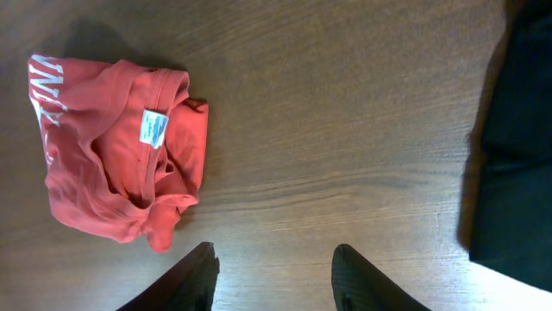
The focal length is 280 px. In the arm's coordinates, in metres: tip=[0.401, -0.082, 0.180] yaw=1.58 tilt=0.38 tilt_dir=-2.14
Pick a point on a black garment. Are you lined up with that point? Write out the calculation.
Black garment: pixel (511, 245)
Where the gripper would land: (336, 149)
Error right in the picture ≈ 0.141 m
Error up in the picture ≈ -0.063 m
Picture right, in the arm's axes = (cos(yaw), sin(yaw)) = (cos(1.58), sin(1.58)) = (-0.009, 1.000)
Picture up, in the arm's axes = (-sin(yaw), cos(yaw)) = (-1.000, -0.009)
Move = error right · picture right + error up · picture up = 0.141 · (-0.009, 1.000) + (-0.063) · (-1.000, -0.009) = (0.062, 0.142) m
Target = tip + move = (0.401, -0.082) + (0.062, 0.142) = (0.463, 0.060) m
Length of the move = √(0.062² + 0.142²) = 0.155 m
Lined up (within 0.02 m)? 0.155 ≥ 0.02, so no
